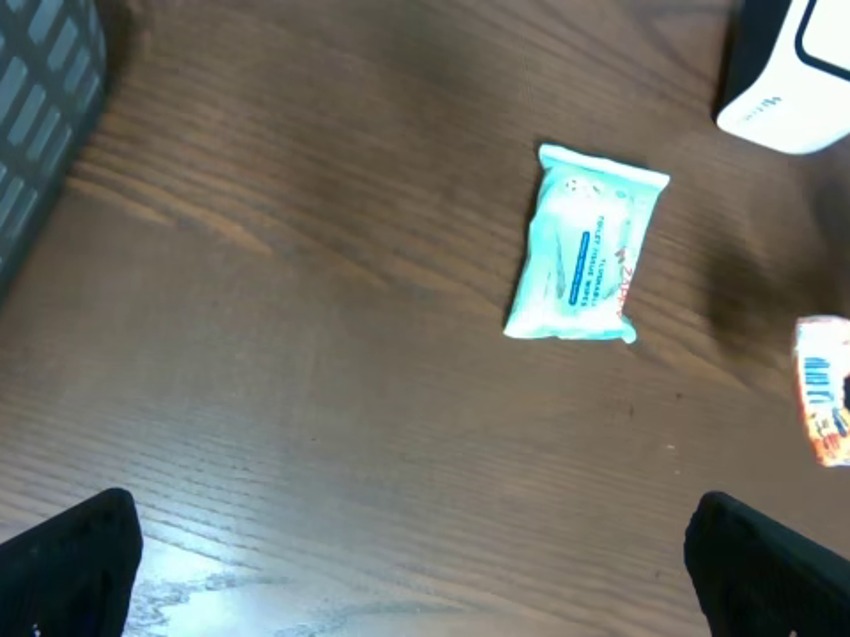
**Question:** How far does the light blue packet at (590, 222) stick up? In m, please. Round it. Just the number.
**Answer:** 0.04

